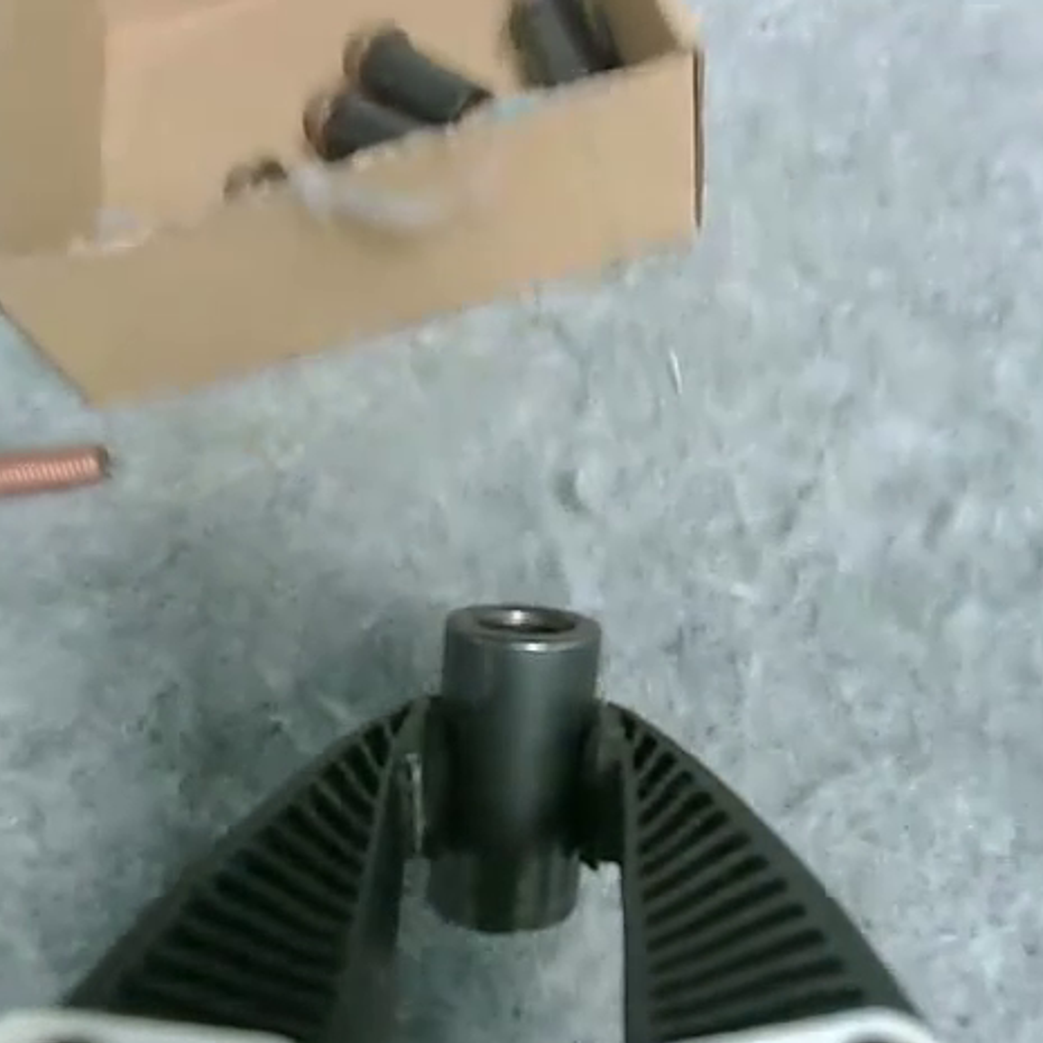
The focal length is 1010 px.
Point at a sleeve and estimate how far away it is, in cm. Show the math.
Position in the image: (521, 676)
Opposite edges: (493, 932), (521, 603)
Size in the image = √((521 - 493)² + (932 - 603)²) = 330 px
Actual size ≈ 4.0 cm
Depth = focal length · actual size / size in the image = 1010 · 4.0 / 330 = 12.2 cm
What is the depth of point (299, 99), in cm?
28.3
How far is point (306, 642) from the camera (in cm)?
20.3
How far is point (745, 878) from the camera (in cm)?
9.5
